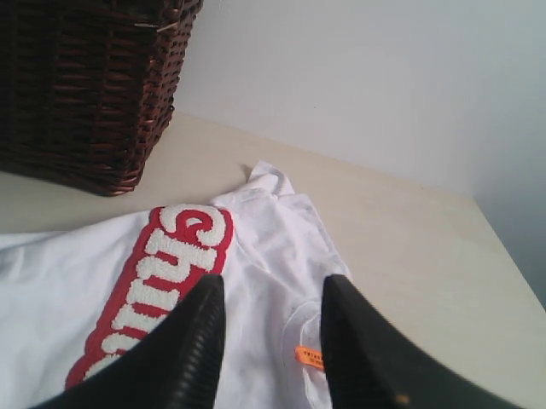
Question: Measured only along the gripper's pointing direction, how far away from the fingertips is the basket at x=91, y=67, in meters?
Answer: The basket at x=91, y=67: 0.31 meters.

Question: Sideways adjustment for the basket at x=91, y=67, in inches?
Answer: Just about 7 inches left.

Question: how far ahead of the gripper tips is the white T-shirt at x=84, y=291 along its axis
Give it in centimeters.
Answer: The white T-shirt at x=84, y=291 is 20 centimeters ahead.

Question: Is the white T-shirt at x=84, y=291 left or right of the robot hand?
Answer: That's left.

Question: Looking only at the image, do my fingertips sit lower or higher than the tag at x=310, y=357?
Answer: In the image, the fingertips appear higher than the tag at x=310, y=357.

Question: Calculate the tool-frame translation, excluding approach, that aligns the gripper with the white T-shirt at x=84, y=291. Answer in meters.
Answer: Shift 0.16 meters left and 0.13 meters down.

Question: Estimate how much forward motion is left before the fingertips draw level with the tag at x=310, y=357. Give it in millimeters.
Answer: 189 millimeters in the pointing direction.

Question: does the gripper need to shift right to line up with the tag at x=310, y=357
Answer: yep

